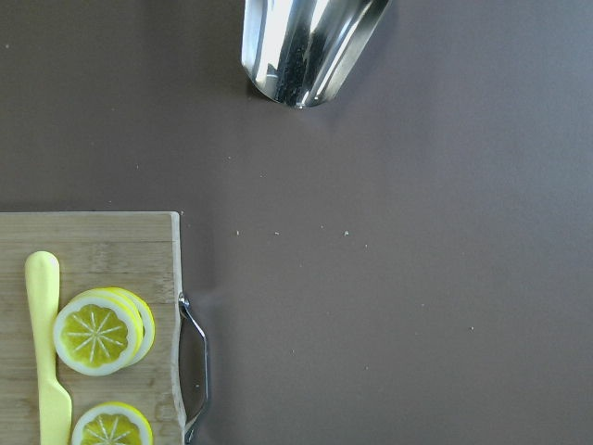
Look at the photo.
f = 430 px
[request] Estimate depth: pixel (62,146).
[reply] approximately 12.3 inches
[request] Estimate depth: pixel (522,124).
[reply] approximately 12.3 inches
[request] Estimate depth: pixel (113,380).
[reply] approximately 12.2 inches
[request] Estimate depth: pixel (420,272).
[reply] approximately 12.8 inches
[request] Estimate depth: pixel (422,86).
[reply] approximately 12.2 inches
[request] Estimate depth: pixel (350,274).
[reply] approximately 12.8 inches
